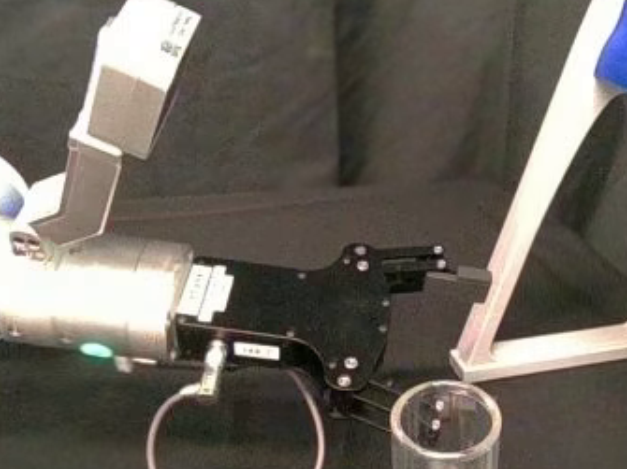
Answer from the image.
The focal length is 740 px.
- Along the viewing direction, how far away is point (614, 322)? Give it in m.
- The distance between the lens and point (614, 322) is 0.562m.
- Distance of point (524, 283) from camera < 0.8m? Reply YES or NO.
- YES.
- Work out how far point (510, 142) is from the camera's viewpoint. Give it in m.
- The camera sees point (510, 142) at a depth of 0.821m.
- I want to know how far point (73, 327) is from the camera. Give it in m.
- From the lens, point (73, 327) is about 0.338m away.
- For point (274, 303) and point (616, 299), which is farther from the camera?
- Of the two, point (274, 303) and point (616, 299), the farther is point (616, 299).
